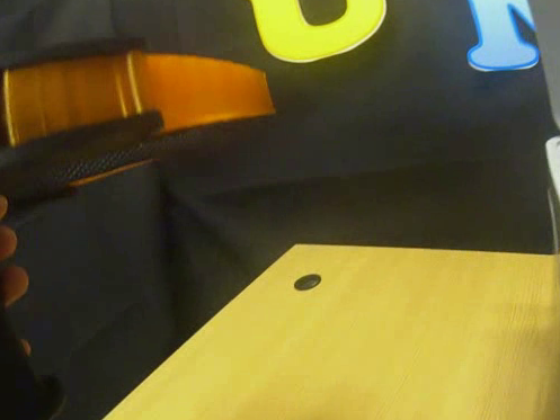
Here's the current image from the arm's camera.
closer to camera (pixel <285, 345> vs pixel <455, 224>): Pixel <285, 345>.
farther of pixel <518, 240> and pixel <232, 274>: Pixel <232, 274>.
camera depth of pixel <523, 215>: 0.51 m.
